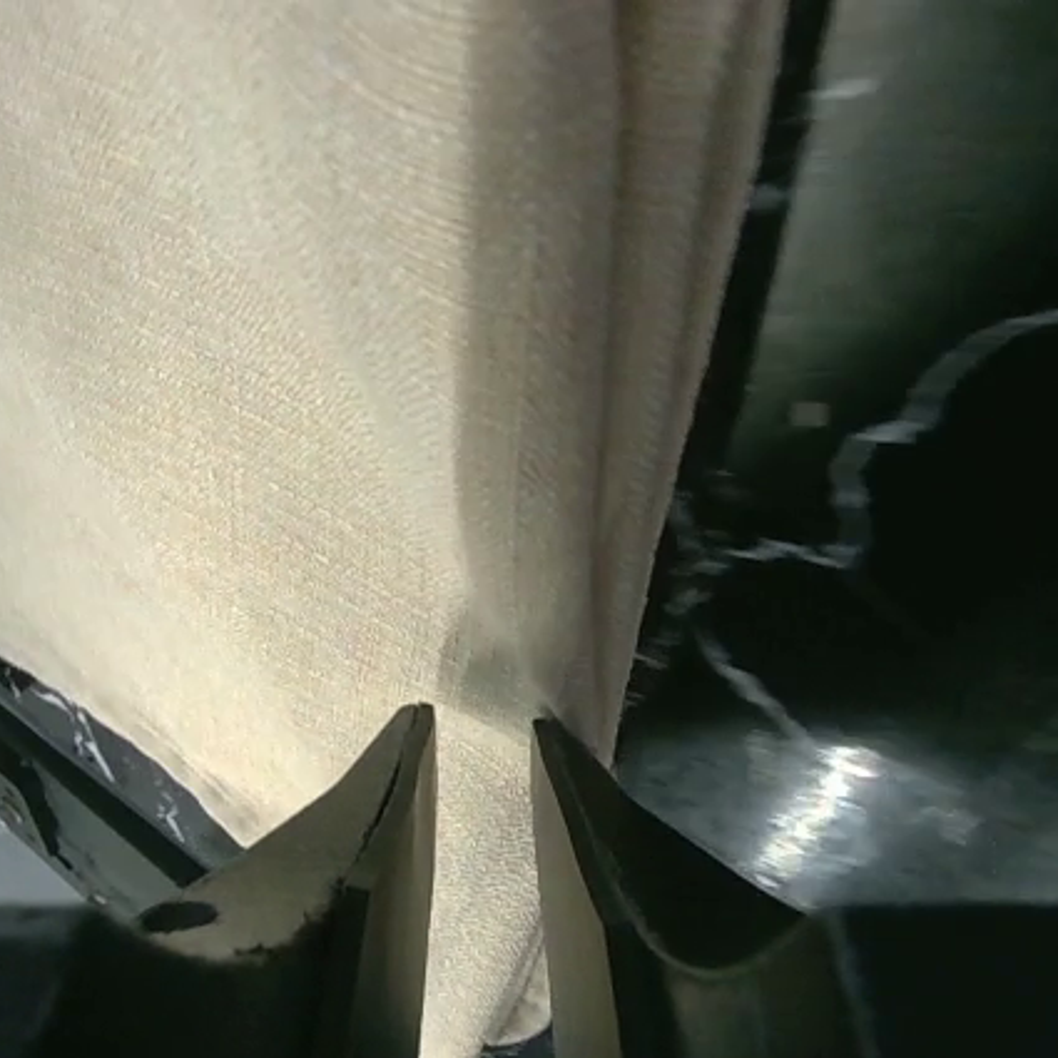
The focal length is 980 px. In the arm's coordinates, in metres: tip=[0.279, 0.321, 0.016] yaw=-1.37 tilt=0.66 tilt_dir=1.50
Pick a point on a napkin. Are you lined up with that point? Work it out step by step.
Napkin: pixel (230, 374)
Going straight down, the gripper lands at: (506, 705)
Error right in the picture ≈ -0.054 m
Error up in the picture ≈ 0.041 m
Picture right, in the arm's axes = (cos(yaw), sin(yaw)) = (cos(-1.37), sin(-1.37)) = (0.199, -0.980)
Picture up, in the arm's axes = (-sin(yaw), cos(yaw)) = (0.980, 0.199)
Move = error right · picture right + error up · picture up = -0.054 · (0.199, -0.980) + 0.041 · (0.980, 0.199) = (0.029, 0.061) m
Target = tip + move = (0.279, 0.321) + (0.029, 0.061) = (0.308, 0.382) m
Distance to move = √(0.029² + 0.061²) = 0.068 m
Lined up (within 0.02 m)? 0.068 ≥ 0.02, so no
